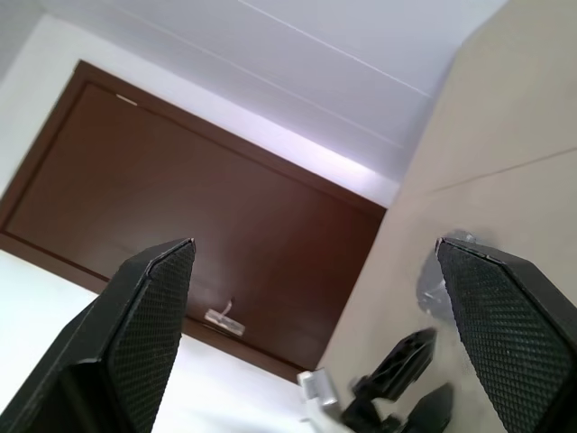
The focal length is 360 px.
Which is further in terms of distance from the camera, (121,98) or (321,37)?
(121,98)

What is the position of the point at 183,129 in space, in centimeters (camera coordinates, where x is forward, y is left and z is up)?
(127.1, 36.3, 31.3)

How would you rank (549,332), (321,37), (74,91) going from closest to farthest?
(549,332) < (321,37) < (74,91)

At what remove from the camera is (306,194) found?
1.302 metres

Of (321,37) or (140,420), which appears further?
(321,37)

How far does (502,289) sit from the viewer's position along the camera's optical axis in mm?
74

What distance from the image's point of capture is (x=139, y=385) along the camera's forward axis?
0.218 ft

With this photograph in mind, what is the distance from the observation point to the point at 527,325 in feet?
0.218

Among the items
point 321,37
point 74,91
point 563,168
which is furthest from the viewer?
point 74,91

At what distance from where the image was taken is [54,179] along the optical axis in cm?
121.0

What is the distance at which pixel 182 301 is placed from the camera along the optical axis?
0.095 meters

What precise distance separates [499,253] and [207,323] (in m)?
1.237

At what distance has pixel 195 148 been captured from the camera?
126.9 centimetres

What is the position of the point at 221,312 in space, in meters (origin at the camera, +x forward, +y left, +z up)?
(1.233, 0.220, -0.332)

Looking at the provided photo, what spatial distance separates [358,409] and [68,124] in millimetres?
1338

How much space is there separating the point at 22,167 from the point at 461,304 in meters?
1.453

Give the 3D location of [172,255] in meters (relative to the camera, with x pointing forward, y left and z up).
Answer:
(0.085, 0.027, -0.009)

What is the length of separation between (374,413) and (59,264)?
1.230m

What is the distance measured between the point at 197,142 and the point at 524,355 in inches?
50.74

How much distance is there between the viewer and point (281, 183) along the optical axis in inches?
50.97

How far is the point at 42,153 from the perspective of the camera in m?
1.204

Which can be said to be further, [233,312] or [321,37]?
[233,312]

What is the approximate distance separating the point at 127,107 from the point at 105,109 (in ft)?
0.246
